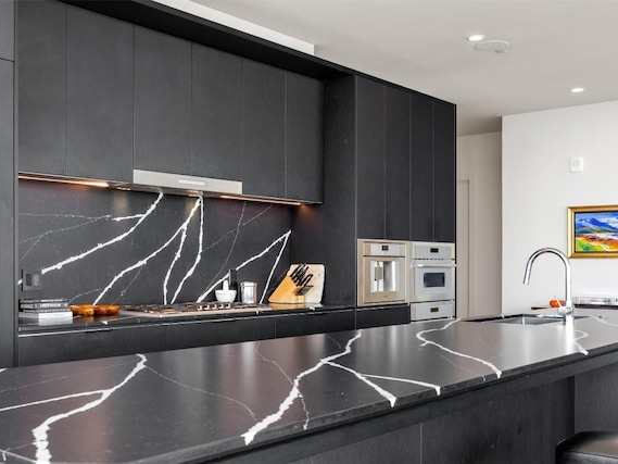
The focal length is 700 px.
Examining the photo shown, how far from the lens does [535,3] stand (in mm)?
4035

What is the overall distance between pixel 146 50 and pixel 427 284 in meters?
3.03

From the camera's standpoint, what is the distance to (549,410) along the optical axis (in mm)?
2657

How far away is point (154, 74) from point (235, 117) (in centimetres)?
64

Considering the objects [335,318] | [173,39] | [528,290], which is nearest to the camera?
[173,39]

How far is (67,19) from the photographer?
352cm

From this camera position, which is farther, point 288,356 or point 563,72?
point 563,72

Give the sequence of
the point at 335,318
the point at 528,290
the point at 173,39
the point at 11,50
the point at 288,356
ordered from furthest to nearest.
the point at 528,290
the point at 335,318
the point at 173,39
the point at 11,50
the point at 288,356

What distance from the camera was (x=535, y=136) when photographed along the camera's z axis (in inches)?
272

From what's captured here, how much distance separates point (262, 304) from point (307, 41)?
1.82 meters

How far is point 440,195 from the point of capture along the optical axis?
596cm

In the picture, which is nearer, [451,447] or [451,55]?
[451,447]

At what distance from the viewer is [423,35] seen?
459cm

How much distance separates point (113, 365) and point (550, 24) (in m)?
3.63

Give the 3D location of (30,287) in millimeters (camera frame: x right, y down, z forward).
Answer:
(-1459, 291, 3652)

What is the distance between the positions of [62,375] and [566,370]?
1.50 metres

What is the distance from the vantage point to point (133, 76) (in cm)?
383

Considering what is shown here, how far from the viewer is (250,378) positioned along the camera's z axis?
1.66 meters

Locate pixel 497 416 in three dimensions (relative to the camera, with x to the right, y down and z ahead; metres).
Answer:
(0.62, 0.61, 2.30)

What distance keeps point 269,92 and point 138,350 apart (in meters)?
2.01

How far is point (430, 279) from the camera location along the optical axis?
5.82 m

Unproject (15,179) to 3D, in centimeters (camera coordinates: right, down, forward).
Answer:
(-126, -22, 299)

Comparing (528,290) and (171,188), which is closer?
(171,188)
